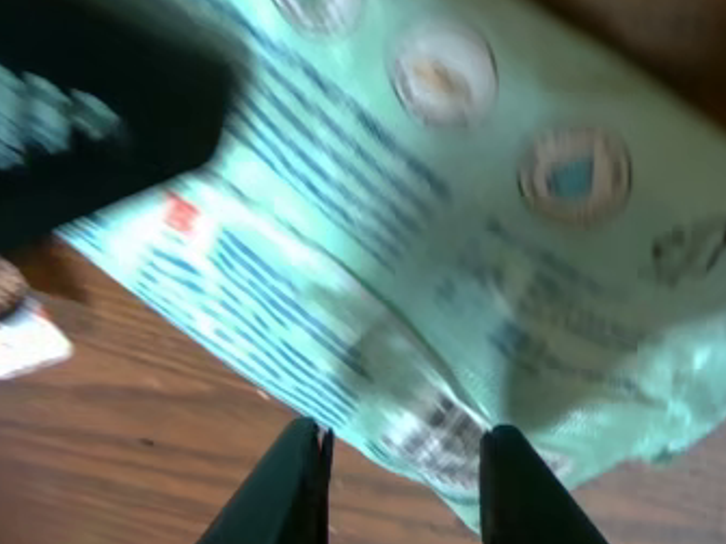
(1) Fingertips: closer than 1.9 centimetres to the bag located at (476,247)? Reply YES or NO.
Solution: NO
